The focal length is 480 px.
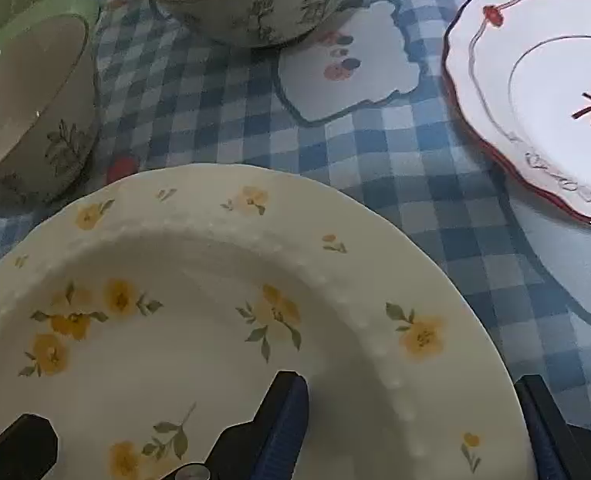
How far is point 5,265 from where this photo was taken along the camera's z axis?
16.0 centimetres

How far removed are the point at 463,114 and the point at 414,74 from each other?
2.73 inches

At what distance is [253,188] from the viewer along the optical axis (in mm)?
144

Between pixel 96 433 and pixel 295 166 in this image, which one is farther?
pixel 295 166

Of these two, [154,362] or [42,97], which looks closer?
[154,362]

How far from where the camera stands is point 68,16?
23.3 cm

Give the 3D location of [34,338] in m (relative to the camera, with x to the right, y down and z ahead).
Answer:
(-0.097, 0.033, 0.152)

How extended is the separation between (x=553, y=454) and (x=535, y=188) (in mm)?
104

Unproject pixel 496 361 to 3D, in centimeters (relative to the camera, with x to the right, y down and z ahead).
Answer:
(4.4, 2.7, 9.6)

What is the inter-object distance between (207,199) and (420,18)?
0.601ft

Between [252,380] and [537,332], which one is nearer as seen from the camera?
[252,380]

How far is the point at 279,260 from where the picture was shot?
0.422 feet

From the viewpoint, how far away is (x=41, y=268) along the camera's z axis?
6.03 inches

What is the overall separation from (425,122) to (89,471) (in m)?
0.204

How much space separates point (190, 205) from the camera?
0.483 feet

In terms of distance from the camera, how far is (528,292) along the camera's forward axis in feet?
0.548

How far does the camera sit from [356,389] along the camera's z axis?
0.110 m
